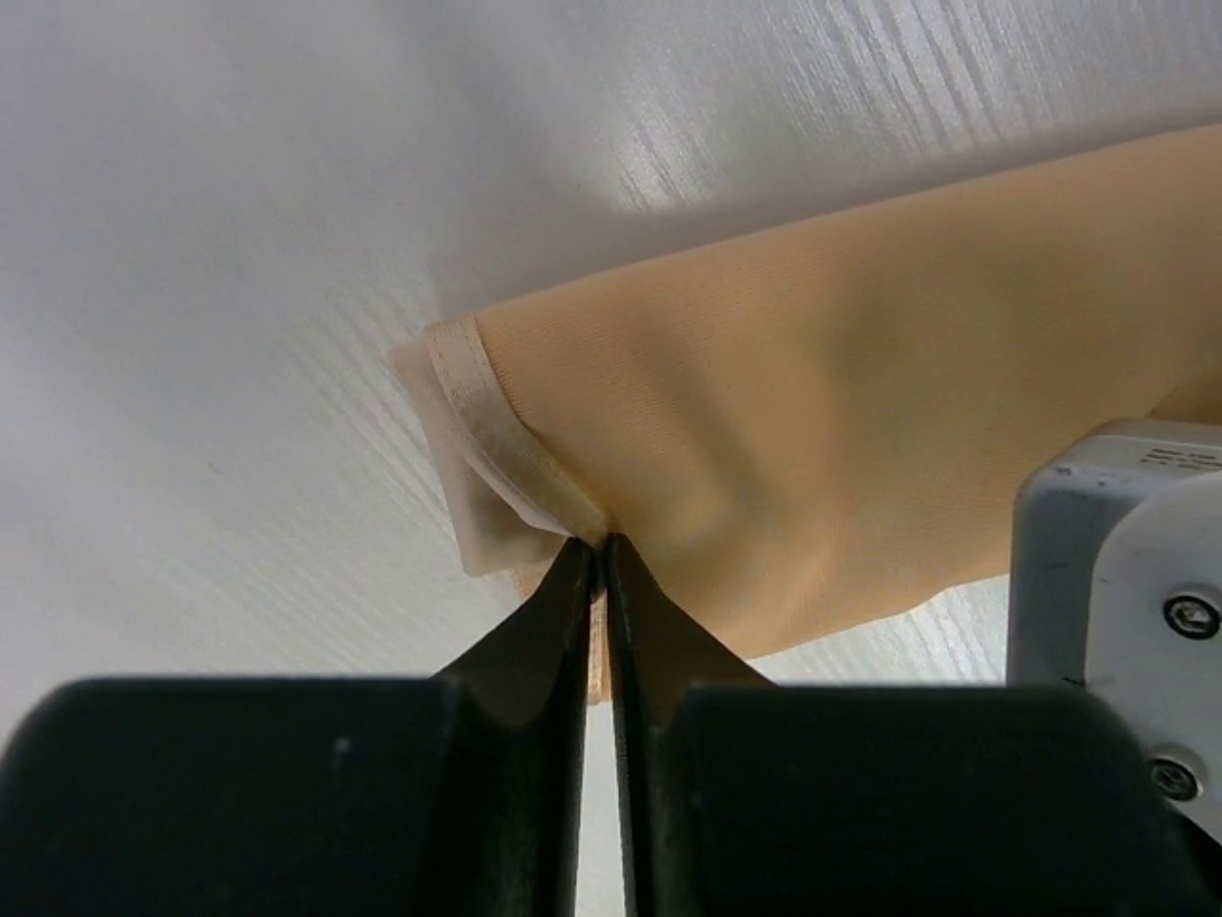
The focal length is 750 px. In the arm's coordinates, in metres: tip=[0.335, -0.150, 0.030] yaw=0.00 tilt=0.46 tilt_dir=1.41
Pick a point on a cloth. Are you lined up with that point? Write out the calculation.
Cloth: pixel (808, 409)
Where the gripper would land: (590, 513)
Offset right in the picture ≈ 0.044 m
Offset up in the picture ≈ 0.026 m
Picture right, in the arm's axes = (cos(yaw), sin(yaw)) = (cos(0.00), sin(0.00)) = (1.000, 0.000)
Picture up, in the arm's axes = (-sin(yaw), cos(yaw)) = (0.000, 1.000)
Move = offset right · picture right + offset up · picture up = 0.044 · (1.000, 0.000) + 0.026 · (0.000, 1.000) = (0.044, 0.026) m
Target = tip + move = (0.335, -0.150) + (0.044, 0.026) = (0.379, -0.124) m
Length of the move = √(0.044² + 0.026²) = 0.051 m
Lined up (within 0.02 m)? 0.051 ≥ 0.02, so no
